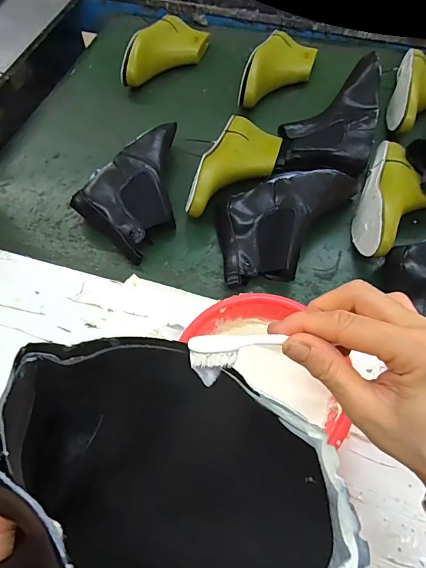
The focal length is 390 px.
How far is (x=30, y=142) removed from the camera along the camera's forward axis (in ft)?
2.52

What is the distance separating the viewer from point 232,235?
59.3 centimetres

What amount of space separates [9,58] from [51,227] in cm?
44.3

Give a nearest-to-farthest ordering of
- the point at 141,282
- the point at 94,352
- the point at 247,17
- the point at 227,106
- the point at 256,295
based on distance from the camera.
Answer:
the point at 94,352
the point at 256,295
the point at 141,282
the point at 227,106
the point at 247,17

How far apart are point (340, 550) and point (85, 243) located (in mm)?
541

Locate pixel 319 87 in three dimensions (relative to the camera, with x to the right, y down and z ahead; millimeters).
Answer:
(227, -419, 831)

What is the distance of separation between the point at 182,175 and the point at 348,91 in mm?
347

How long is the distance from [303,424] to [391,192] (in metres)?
0.45

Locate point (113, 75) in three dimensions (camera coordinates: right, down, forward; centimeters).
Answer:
(-21.8, -45.5, 85.2)

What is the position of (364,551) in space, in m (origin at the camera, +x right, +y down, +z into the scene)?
(0.090, 0.158, 0.230)

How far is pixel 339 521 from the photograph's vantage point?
244 millimetres

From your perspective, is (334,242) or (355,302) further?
(334,242)

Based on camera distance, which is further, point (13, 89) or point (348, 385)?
point (13, 89)

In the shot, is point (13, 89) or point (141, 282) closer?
point (141, 282)

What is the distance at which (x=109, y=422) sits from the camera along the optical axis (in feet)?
0.78

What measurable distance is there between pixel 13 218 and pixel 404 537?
27.81 inches

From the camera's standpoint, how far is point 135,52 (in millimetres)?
782

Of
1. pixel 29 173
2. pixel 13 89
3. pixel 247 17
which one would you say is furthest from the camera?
pixel 13 89

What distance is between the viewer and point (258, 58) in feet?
2.44

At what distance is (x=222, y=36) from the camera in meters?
0.93

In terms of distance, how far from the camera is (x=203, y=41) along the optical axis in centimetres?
86.4

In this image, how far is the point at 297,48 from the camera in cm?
81.2

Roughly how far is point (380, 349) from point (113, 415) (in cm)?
16.3
